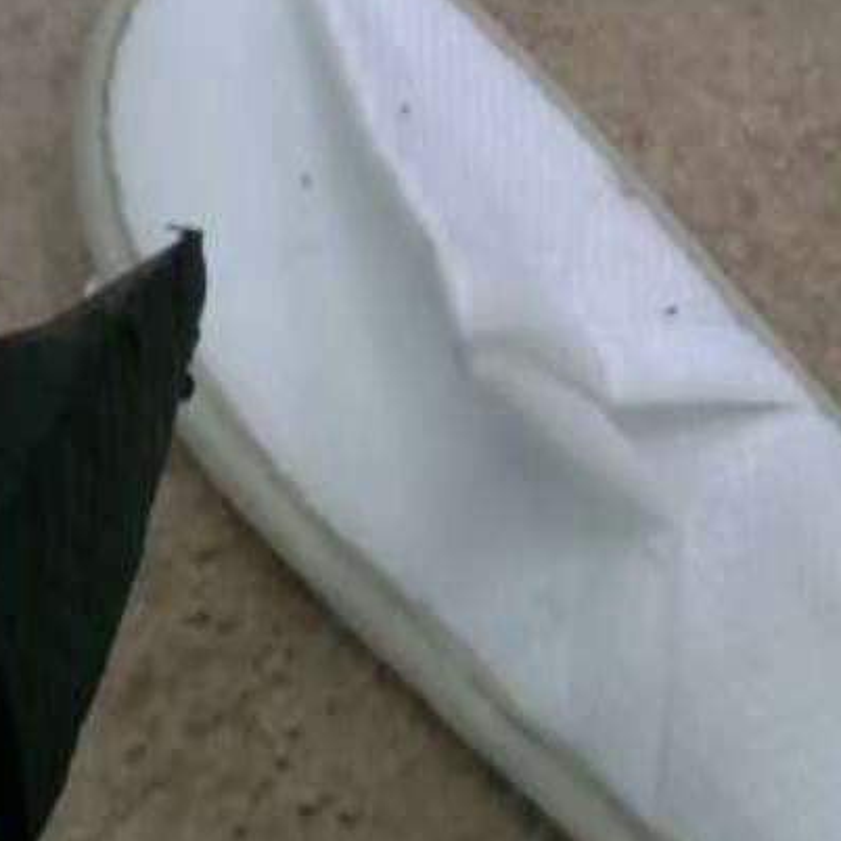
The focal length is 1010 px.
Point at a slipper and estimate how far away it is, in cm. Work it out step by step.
Pixel: (559, 467)
Opposite edges: (437, 711), (794, 364)
Span in pixels = sqrt((794 - 437)^2 + (711 - 364)^2) = 498 px
Real span ≈ 8.0 cm
Distance = focal length * real span / span in pixels = 1010 * 8.0 / 498 = 16.2 cm
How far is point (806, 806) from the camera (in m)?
0.147
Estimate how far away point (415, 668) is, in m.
0.158
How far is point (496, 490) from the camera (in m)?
0.162
